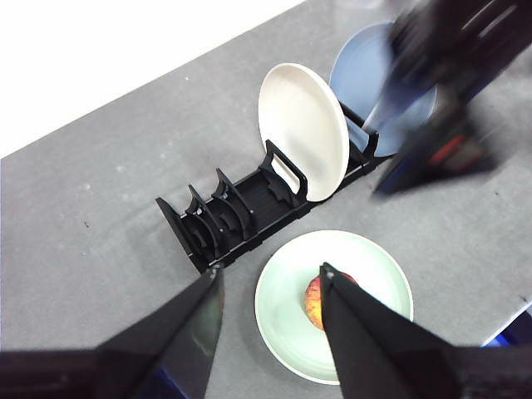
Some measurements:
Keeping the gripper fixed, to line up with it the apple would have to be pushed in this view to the left.
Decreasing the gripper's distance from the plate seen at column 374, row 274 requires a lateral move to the right.
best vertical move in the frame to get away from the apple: up
